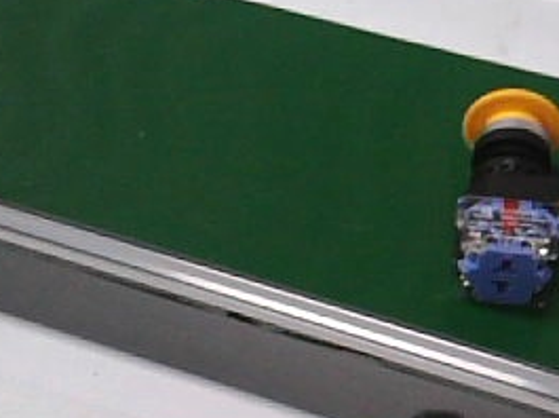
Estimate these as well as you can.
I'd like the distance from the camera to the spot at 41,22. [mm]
about 466 millimeters
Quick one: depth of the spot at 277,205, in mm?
about 385 millimeters
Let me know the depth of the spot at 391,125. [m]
about 0.412 meters
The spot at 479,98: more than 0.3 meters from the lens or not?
yep
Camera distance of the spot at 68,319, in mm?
about 435 millimeters
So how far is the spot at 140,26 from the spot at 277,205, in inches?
about 4.9 inches
